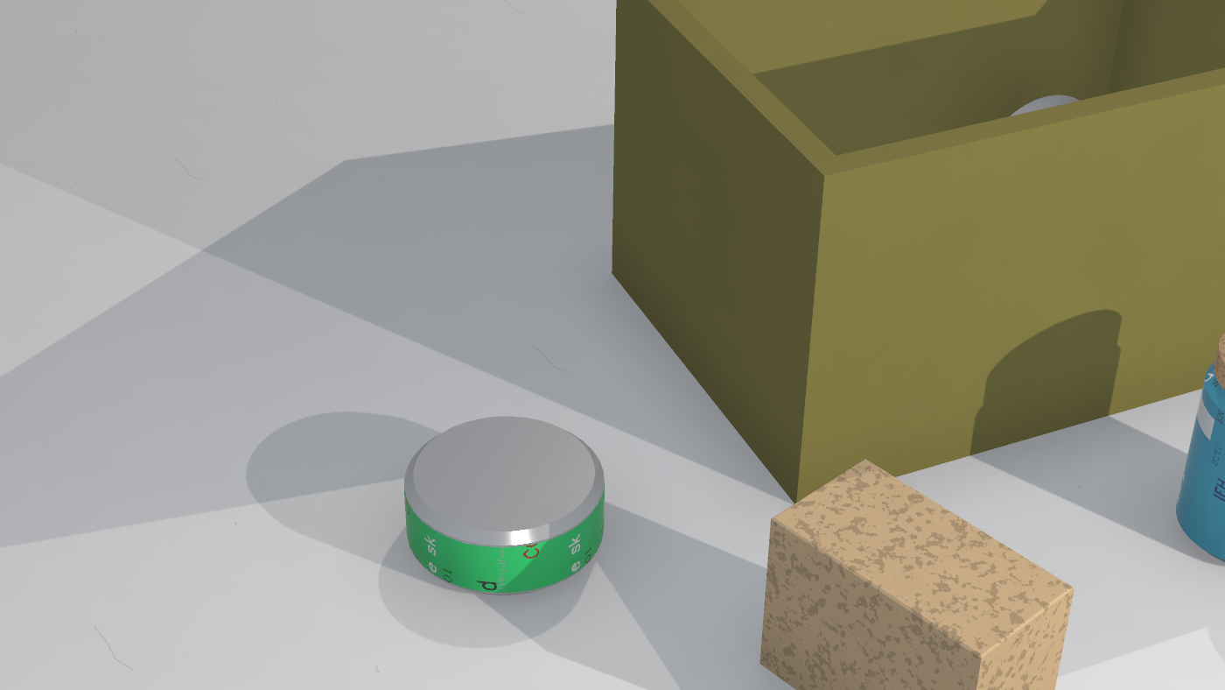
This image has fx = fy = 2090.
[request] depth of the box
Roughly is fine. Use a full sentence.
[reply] In camera coordinates, the box has a depth of 76 centimeters.
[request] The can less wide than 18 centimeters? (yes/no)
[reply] yes
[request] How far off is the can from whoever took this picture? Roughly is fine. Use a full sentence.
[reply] The z-distance from the camera to the can is 87 centimeters.
